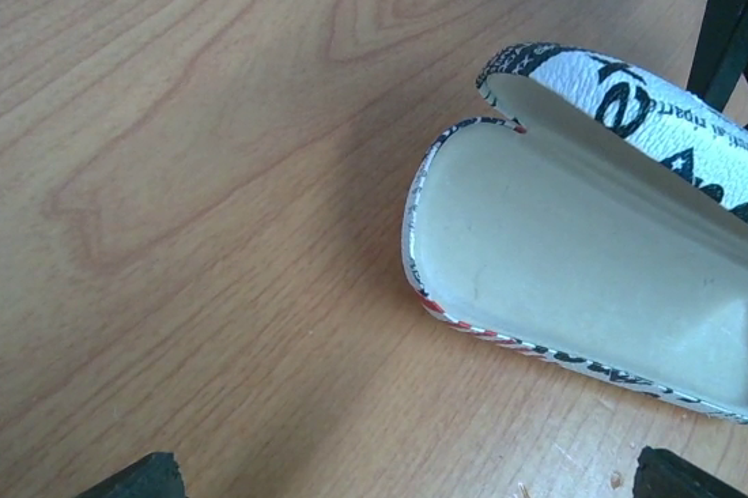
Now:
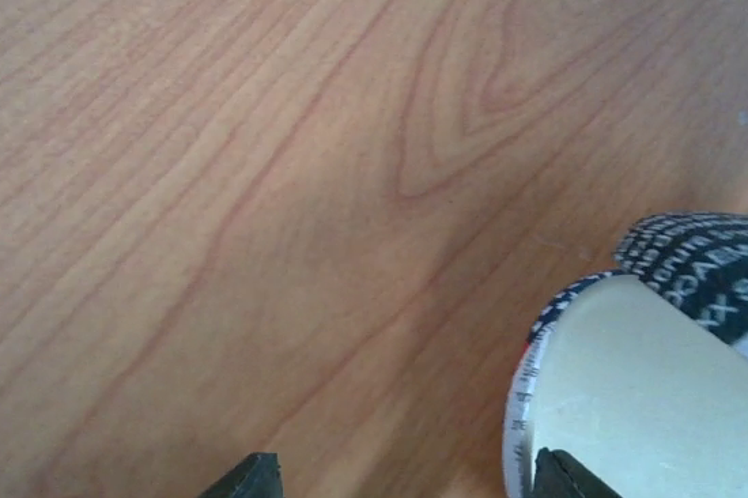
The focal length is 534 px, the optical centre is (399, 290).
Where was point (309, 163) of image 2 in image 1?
[262, 26]
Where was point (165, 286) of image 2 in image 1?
[152, 86]
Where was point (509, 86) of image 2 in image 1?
[414, 2]
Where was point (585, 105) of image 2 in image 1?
[471, 25]
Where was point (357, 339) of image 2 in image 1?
[292, 145]
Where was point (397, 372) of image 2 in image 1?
[322, 172]
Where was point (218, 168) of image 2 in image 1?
[195, 16]
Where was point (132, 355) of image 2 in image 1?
[126, 126]
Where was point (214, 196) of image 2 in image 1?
[191, 34]
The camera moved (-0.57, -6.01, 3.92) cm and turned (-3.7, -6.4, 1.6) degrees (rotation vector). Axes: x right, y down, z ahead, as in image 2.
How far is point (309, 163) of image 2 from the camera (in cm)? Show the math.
Match in image 1: (262, 26)
Lens distortion: small
Without the rotation = (262, 26) rotated by (3.7, 6.4, -1.6) degrees = (313, -8)
Parallax in y = -8 - 163 = -171 px
Pixels from centre = -8 - 290 = -298 px
Depth = (focal length * move down - pixels from centre * move ahead) / parallax = (534 * (-6.01) - (-298) * 3.92) / (-171) = (-3209.34 - (-1168.16)) / (-171) = -2041.18 / (-171) = 11.9 cm
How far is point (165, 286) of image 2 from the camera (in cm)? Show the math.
Match in image 1: (152, 86)
Lens distortion: small
Without the rotation = (152, 86) rotated by (3.7, 6.4, -1.6) degrees = (210, 62)
Parallax in y = 62 - 286 = -224 px
Pixels from centre = 62 - 290 = -228 px
Depth = (focal length * move down - pixels from centre * move ahead) / parallax = (534 * (-6.01) - (-228) * 3.92) / (-224) = (-3209.34 - (-893.76)) / (-224) = -2315.58 / (-224) = 10.3 cm
